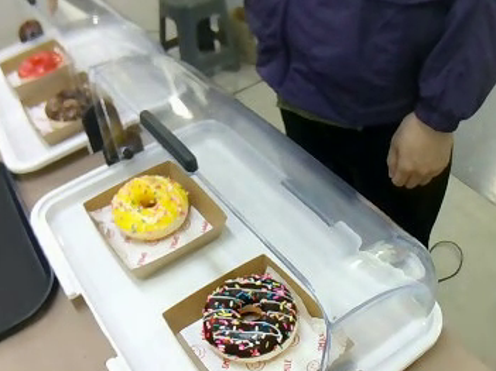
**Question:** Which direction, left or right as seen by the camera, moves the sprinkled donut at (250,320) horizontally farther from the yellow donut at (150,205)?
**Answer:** Right

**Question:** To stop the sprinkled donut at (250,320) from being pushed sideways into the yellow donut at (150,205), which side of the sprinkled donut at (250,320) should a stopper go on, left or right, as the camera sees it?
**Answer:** Left

